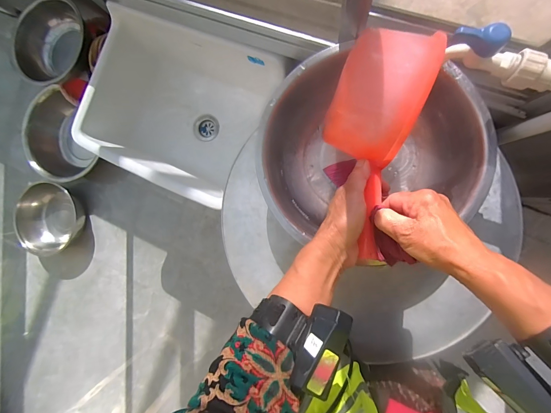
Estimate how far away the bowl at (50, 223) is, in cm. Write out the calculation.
Opposite edges: (47, 182), (47, 255)
Physical span ≈ 33.2 cm
Apparent span = 255 − 182 = 73 px
Focal length ≈ 280 px
Distance = focal length × physical span / apparent span = 280 × 33.2 / 73 = 127.3 cm
